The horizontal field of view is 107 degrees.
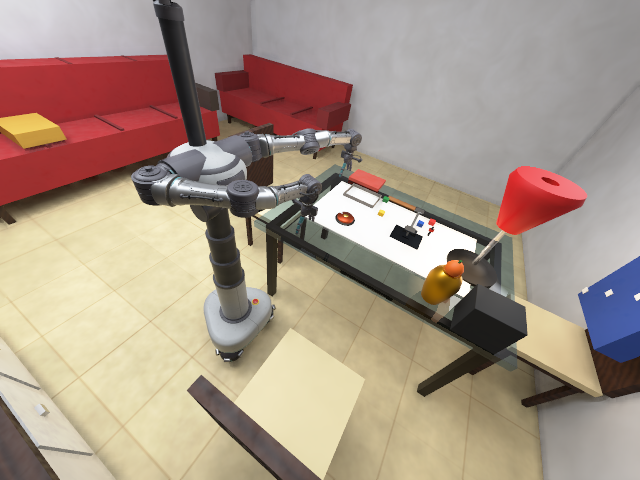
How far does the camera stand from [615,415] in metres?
1.127

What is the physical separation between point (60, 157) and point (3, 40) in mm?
1054

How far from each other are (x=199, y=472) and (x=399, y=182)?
348.4 cm

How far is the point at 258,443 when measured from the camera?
49.9 centimetres

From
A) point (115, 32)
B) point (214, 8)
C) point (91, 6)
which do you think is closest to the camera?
point (91, 6)

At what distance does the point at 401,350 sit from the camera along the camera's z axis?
1680mm

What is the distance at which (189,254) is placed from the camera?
2.010 metres

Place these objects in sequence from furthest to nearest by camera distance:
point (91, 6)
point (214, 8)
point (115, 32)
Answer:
point (214, 8) > point (115, 32) > point (91, 6)

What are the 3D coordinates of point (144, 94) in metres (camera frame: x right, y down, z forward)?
(-2.029, -1.682, 2.742)

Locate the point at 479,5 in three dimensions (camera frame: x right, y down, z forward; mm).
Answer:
(1658, -2438, 2465)

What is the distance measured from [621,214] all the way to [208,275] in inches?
120.61

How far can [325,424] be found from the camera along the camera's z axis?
0.941 metres

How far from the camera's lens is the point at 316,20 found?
3.292 metres

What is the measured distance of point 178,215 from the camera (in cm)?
232.3

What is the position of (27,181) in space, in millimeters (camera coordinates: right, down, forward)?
(-2380, -476, 1930)

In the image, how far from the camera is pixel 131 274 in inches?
70.93

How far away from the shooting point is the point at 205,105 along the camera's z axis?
3.039 meters

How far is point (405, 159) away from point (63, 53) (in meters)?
4.096

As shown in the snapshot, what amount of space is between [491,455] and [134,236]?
2.948m

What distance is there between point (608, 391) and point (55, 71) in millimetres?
4479

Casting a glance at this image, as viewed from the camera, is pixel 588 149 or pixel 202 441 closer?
pixel 202 441

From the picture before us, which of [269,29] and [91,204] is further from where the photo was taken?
[269,29]

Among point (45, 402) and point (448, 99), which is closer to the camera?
point (45, 402)
